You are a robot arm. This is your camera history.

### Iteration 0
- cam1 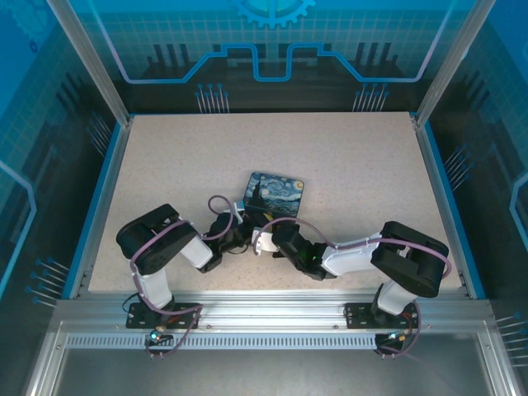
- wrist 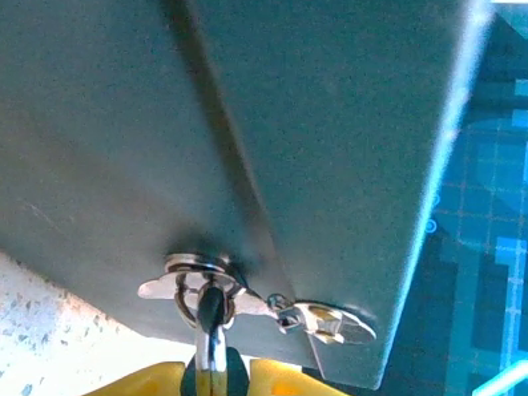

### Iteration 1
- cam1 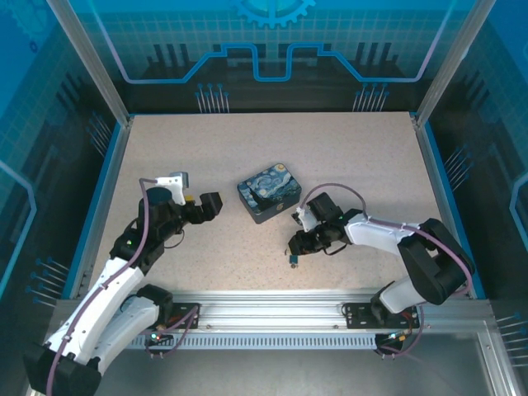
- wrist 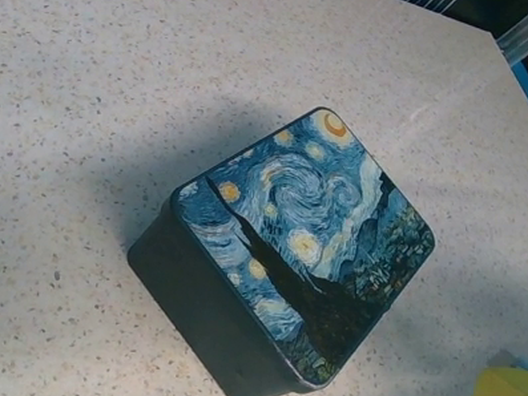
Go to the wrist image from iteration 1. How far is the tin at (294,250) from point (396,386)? 0.166 m.
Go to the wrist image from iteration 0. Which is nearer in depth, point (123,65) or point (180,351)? Point (123,65).
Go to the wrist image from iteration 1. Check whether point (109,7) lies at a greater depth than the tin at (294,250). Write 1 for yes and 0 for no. 1
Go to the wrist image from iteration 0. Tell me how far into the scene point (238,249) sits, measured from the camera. 0.080 m.
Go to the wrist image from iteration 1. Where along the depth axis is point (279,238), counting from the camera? 0.298 m.
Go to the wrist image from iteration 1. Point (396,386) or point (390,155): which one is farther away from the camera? Point (390,155).
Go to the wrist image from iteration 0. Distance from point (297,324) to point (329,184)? 0.055 m.
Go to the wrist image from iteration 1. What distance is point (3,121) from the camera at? 0.318 m.
